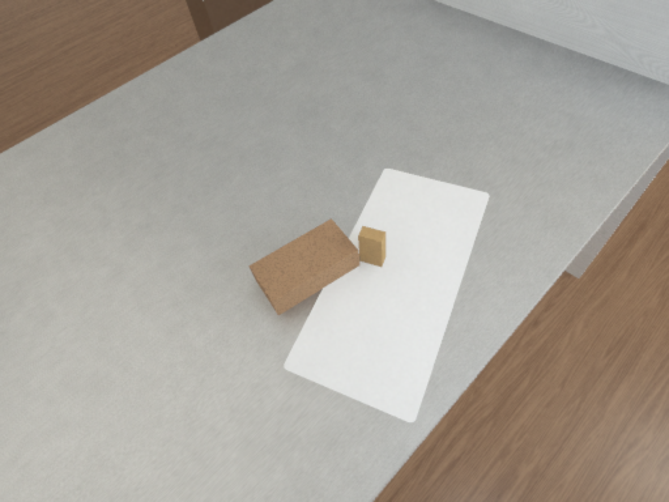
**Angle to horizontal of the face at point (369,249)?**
About 90°.

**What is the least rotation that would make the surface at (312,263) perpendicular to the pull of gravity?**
About 0°.

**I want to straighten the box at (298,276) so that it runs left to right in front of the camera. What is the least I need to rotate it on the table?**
About 33°.

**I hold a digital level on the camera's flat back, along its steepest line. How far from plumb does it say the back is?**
About 56°.

